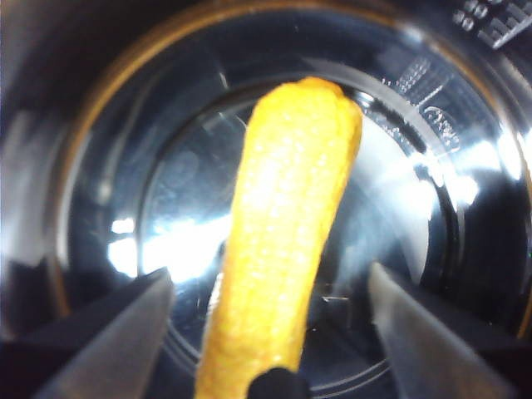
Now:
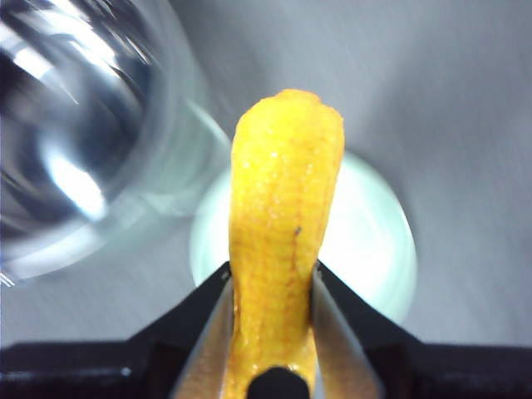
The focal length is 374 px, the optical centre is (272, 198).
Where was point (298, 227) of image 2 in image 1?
moved
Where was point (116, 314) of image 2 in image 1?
out of view
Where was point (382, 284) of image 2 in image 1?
out of view
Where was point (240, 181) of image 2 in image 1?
moved
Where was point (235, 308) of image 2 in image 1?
moved
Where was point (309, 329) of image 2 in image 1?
moved
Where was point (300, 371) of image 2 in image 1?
moved
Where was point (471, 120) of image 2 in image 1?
out of view
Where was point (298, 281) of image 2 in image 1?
moved
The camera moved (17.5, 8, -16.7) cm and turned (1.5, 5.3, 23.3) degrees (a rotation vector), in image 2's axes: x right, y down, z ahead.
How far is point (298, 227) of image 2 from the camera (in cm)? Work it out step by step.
In image 1: it moved, so can't triangulate
Depth ≈ 11.0 cm
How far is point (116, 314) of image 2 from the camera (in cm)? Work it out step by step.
In image 1: out of view, so can't triangulate
Depth ≈ 35.9 cm
